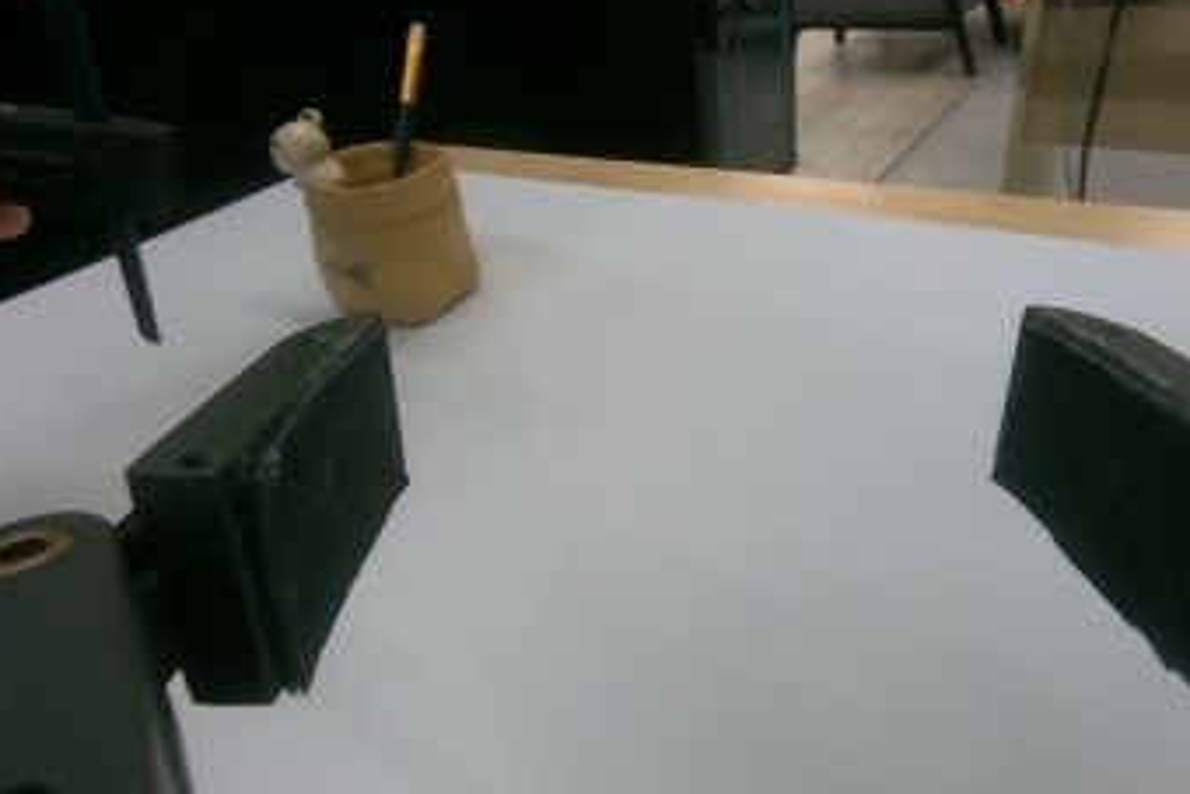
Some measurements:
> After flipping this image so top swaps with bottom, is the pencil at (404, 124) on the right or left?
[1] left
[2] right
[1]
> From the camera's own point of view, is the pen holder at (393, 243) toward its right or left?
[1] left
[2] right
[1]
